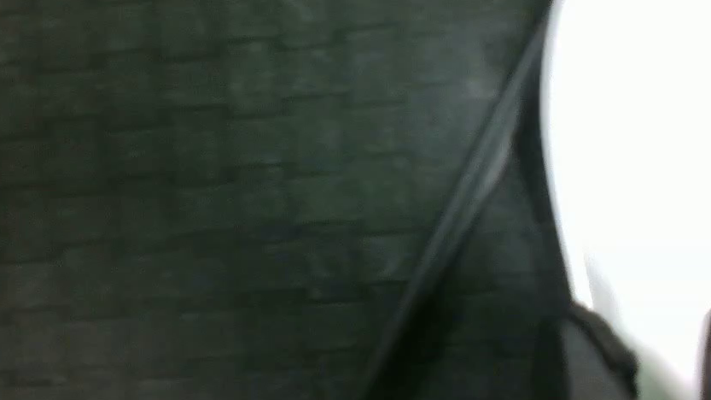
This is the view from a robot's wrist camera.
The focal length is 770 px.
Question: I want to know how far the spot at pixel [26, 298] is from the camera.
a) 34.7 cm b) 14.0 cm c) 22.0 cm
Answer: b

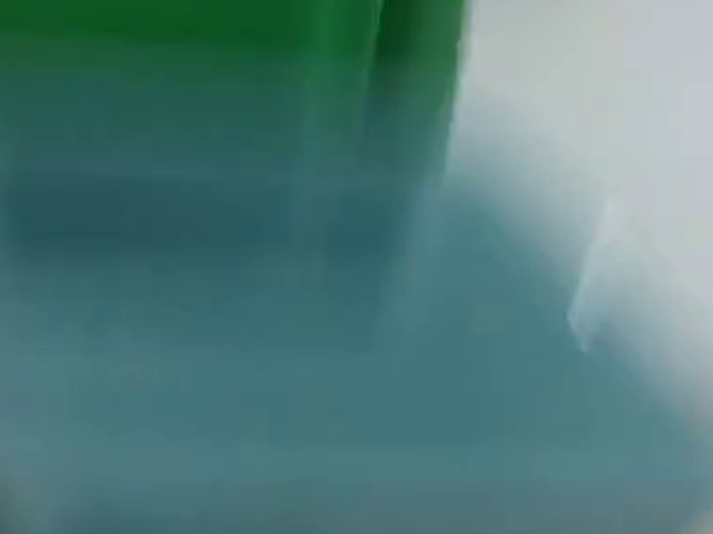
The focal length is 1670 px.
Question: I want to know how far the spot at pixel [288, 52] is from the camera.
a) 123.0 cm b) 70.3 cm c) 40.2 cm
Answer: b

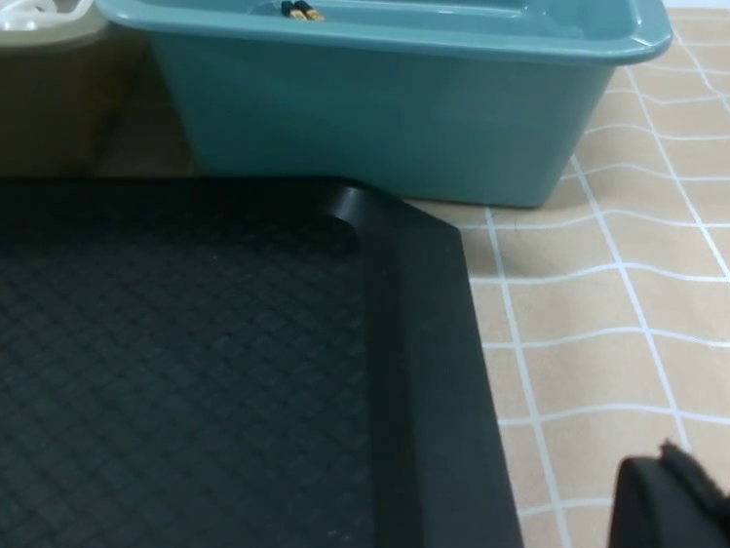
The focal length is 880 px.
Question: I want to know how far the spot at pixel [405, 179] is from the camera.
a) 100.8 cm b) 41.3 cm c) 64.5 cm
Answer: b

